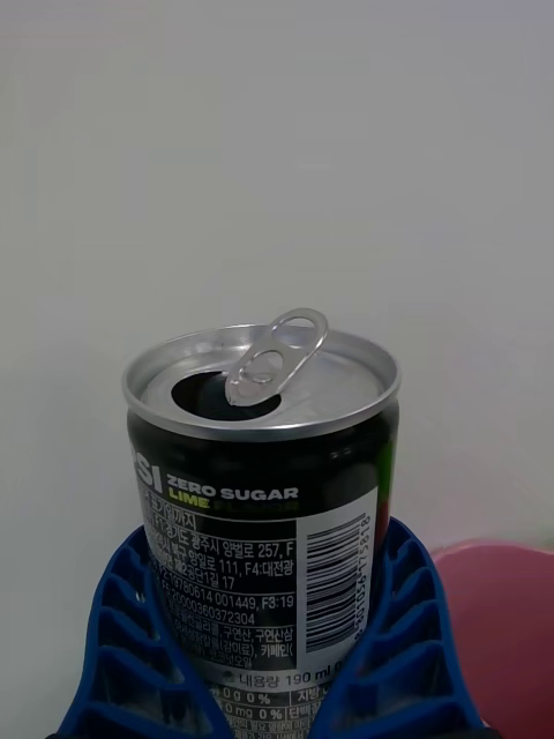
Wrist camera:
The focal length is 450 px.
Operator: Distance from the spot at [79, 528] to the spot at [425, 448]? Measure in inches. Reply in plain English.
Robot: The distance from the spot at [425, 448] to the spot at [79, 528] is 7.6 inches.
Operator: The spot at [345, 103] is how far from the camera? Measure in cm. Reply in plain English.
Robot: The spot at [345, 103] has a depth from the camera of 20.0 centimetres.
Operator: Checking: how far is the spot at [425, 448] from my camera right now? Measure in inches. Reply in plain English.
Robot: The camera is separated from the spot at [425, 448] by 10.7 inches.
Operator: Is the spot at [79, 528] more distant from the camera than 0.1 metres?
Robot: Yes
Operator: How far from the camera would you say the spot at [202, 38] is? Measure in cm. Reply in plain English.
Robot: The estimated depth of the spot at [202, 38] from the camera is 17.4 centimetres.
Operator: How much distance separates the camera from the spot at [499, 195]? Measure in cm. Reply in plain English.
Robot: From the lens, the spot at [499, 195] is about 24.1 centimetres away.
